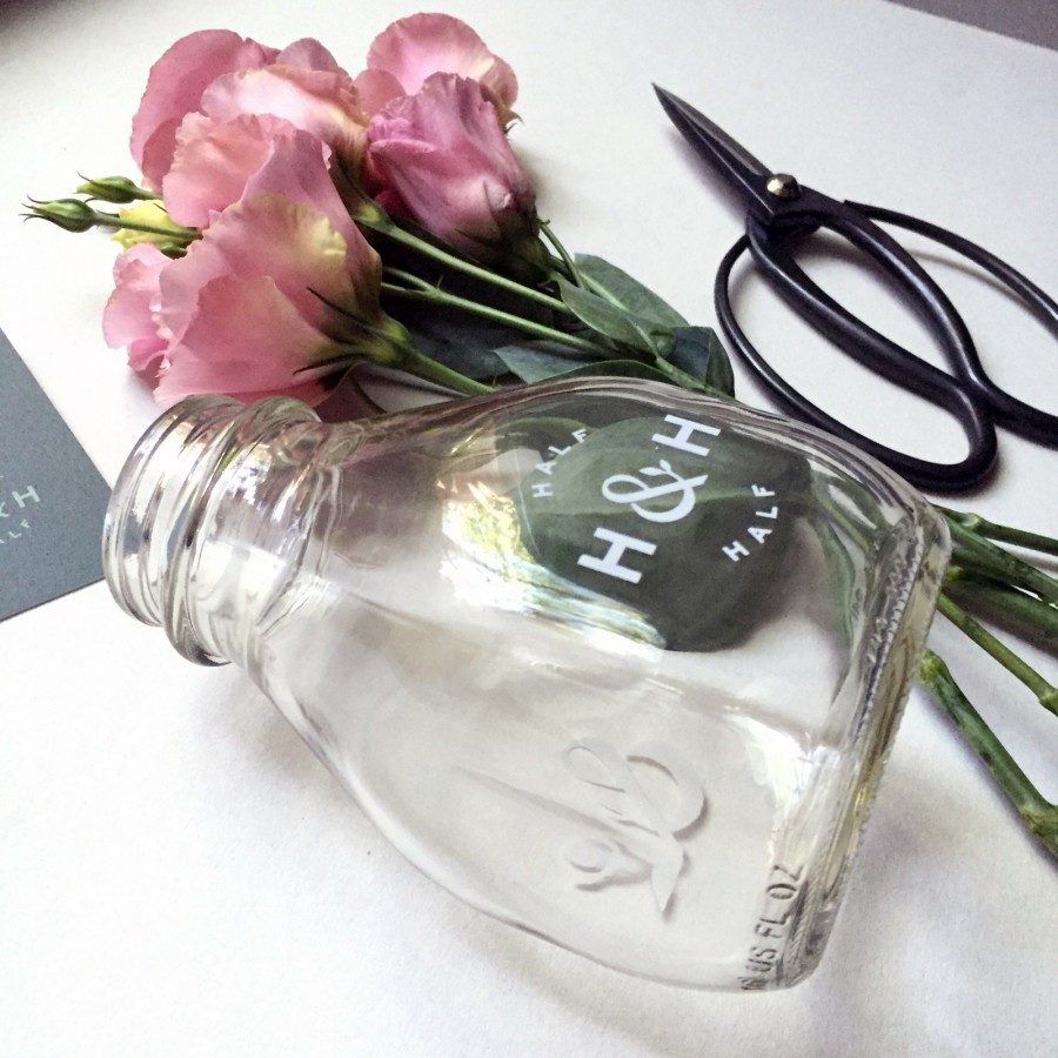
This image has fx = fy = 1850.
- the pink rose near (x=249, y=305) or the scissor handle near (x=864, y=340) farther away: the scissor handle
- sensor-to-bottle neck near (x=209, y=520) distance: 332 mm
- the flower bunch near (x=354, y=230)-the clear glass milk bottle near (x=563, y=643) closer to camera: the clear glass milk bottle
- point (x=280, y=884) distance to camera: 355 mm
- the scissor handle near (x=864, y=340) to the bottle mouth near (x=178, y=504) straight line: 173 mm
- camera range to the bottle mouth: 331 mm
